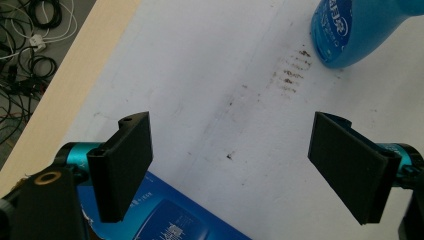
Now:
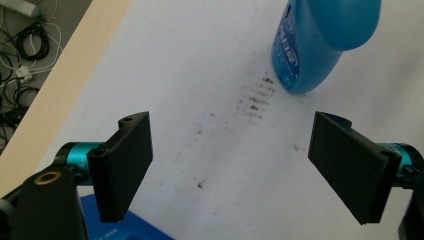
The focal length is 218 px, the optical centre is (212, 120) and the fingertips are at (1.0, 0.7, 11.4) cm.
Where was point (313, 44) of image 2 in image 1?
[376, 9]
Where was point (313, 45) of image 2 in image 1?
[375, 10]
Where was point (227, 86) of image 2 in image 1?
[261, 58]
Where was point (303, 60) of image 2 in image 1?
[356, 29]
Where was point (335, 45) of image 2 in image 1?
[408, 8]
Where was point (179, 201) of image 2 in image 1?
[207, 170]
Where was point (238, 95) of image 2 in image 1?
[272, 67]
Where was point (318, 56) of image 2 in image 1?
[376, 24]
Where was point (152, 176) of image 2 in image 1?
[181, 145]
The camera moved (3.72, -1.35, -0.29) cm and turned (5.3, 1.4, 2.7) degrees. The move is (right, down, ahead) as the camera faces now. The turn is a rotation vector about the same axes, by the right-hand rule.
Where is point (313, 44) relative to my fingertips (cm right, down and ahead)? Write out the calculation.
In image 1: (376, 9)
Lens distortion: small
Without the rotation = (376, 9) rotated by (-5.3, -1.4, -2.7) degrees = (357, 28)
Parallax in x = 357 - 313 = 44 px
Pixels from centre = 357 - 212 = 145 px
Depth = (focal length * move right - pixels from centre * move ahead) / parallax = (218 * 3.72 - 145 * (-0.29)) / 44 = (810.96 - (-42.05)) / 44 = 853.01 / 44 = 19.4 cm
Right of the camera = (x - centre x) * depth / focal length = (313 - 212) * 19.4 / 218 = 9.0 cm
Down from the camera = (y - centre y) * depth / focal length = (44 - 120) * 19.4 / 218 = -6.8 cm
Offset = (right, down, depth) - fingertips = (9.0, -6.8, 19.4) - (1.0, 0.7, 11.4) = (8.0, -7.5, 8.0) cm
Would the fingertips close on that exact spot? no
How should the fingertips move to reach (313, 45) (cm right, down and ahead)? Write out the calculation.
In image 1: (375, 10)
Lens distortion: small
Without the rotation = (375, 10) rotated by (-5.3, -1.4, -2.7) degrees = (356, 29)
Parallax in x = 356 - 313 = 43 px
Pixels from centre = 356 - 212 = 144 px
Depth = (focal length * move right - pixels from centre * move ahead) / parallax = (218 * 3.72 - 144 * (-0.29)) / 43 = (810.96 - (-41.76)) / 43 = 852.72 / 43 = 19.8 cm
Right of the camera = (x - centre x) * depth / focal length = (313 - 212) * 19.8 / 218 = 9.2 cm
Down from the camera = (y - centre y) * depth / focal length = (45 - 120) * 19.8 / 218 = -6.8 cm
Offset = (right, down, depth) - fingertips = (9.2, -6.8, 19.8) - (1.0, 0.7, 11.4) = (8.2, -7.5, 8.4) cm
Would the fingertips close on that exact spot? no
